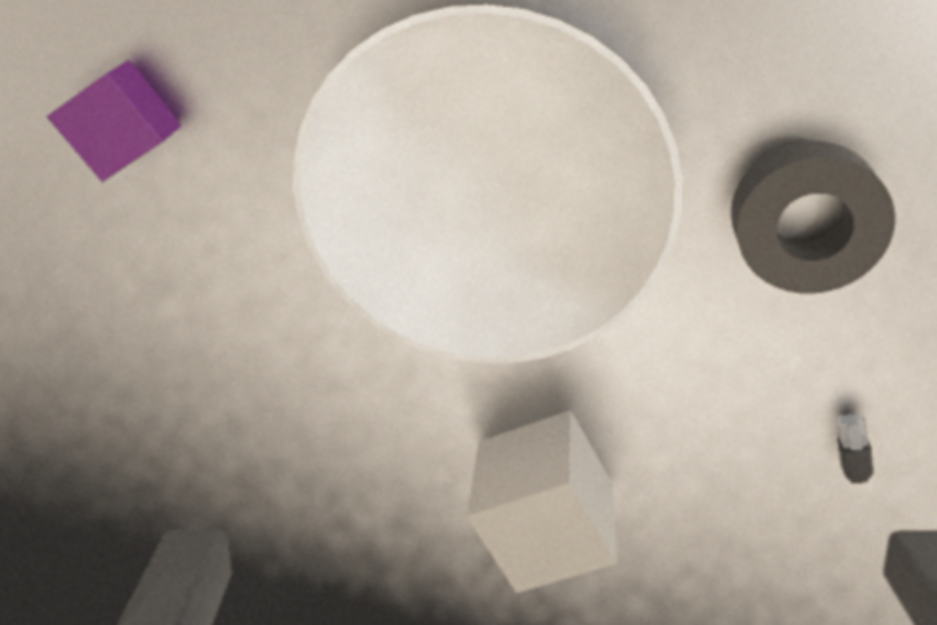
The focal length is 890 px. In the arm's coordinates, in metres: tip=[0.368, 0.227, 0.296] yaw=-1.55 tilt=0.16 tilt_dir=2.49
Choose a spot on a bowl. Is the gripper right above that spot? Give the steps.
Bowl: at (488, 183)
Where the gripper would land: (574, 41)
Offset right in the picture: about -0.036 m
Offset up in the picture: about -0.073 m
Picture right, in the arm's axes = (cos(yaw), sin(yaw)) = (cos(-1.55), sin(-1.55)) = (0.021, -1.000)
Picture up, in the arm's axes = (-sin(yaw), cos(yaw)) = (1.000, 0.021)
Move = offset right * picture right + offset up * picture up = -0.036 * (0.021, -1.000) + (-0.073) * (1.000, 0.021) = (-0.074, 0.034) m
Goal = tip + move = (0.368, 0.227) + (-0.074, 0.034) = (0.294, 0.261) m
Length of the move = sqrt((-0.074)^2 + 0.034^2) = 0.081 m
Lined up (within 0.02 m)? 0.081 >= 0.02, so no
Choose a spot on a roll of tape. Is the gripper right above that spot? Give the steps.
Roll of tape: at (825, 252)
Where the gripper would land: (574, 41)
Offset right in the picture: about 0.114 m
Offset up in the picture: about -0.094 m
Picture right, in the arm's axes = (cos(yaw), sin(yaw)) = (cos(-1.55), sin(-1.55)) = (0.021, -1.000)
Picture up, in the arm's axes = (-sin(yaw), cos(yaw)) = (1.000, 0.021)
Move = offset right * picture right + offset up * picture up = 0.114 * (0.021, -1.000) + (-0.094) * (1.000, 0.021) = (-0.092, -0.116) m
Goal = tip + move = (0.368, 0.227) + (-0.092, -0.116) = (0.276, 0.111) m
Length of the move = sqrt((-0.092)^2 + (-0.116)^2) = 0.148 m
Lined up (within 0.02 m)? 0.148 >= 0.02, so no
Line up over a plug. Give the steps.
Plug: at (856, 448)
Where the gripper would land: (574, 41)
Offset right in the picture: about 0.147 m
Offset up in the picture: about -0.201 m
Picture right, in the arm's axes = (cos(yaw), sin(yaw)) = (cos(-1.55), sin(-1.55)) = (0.021, -1.000)
Picture up, in the arm's axes = (-sin(yaw), cos(yaw)) = (1.000, 0.021)
Move = offset right * picture right + offset up * picture up = 0.147 * (0.021, -1.000) + (-0.201) * (1.000, 0.021) = (-0.198, -0.151) m
Goal = tip + move = (0.368, 0.227) + (-0.198, -0.151) = (0.170, 0.076) m
Length of the move = sqrt((-0.198)^2 + (-0.151)^2) = 0.249 m
Already lined up (within 0.02 m)? 0.249 >= 0.02, so no
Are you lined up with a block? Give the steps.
Block: at (115, 120)
Where the gripper would land: (574, 41)
Offset right in the picture: about -0.198 m
Offset up in the picture: about -0.043 m
Picture right, in the arm's axes = (cos(yaw), sin(yaw)) = (cos(-1.55), sin(-1.55)) = (0.021, -1.000)
Picture up, in the arm's axes = (-sin(yaw), cos(yaw)) = (1.000, 0.021)
Move = offset right * picture right + offset up * picture up = -0.198 * (0.021, -1.000) + (-0.043) * (1.000, 0.021) = (-0.047, 0.197) m
Goal = tip + move = (0.368, 0.227) + (-0.047, 0.197) = (0.321, 0.424) m
Length of the move = sqrt((-0.047)^2 + 0.197^2) = 0.203 m
Lined up (within 0.02 m)? 0.203 >= 0.02, so no
